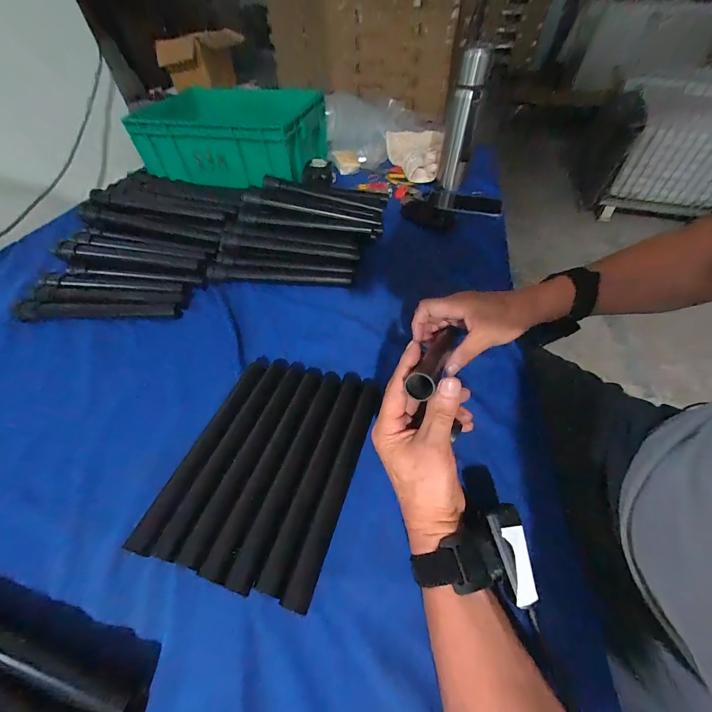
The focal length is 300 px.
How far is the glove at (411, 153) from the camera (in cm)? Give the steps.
Opposite edges: (385, 143), (442, 143)
True size ≈ 15.4 cm
Apparent size = 442 - 385 = 57 px
Depth = focal length × true size / apparent size = 300 × 15.4 / 57 = 81.1 cm
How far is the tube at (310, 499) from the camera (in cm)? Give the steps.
Opposite edges: (356, 375), (267, 593)
True size ≈ 25.6 cm
Apparent size = √((356 - 267)² + (593 - 375)²) = 235 px
Depth = focal length × true size / apparent size = 300 × 25.6 / 235 = 32.7 cm
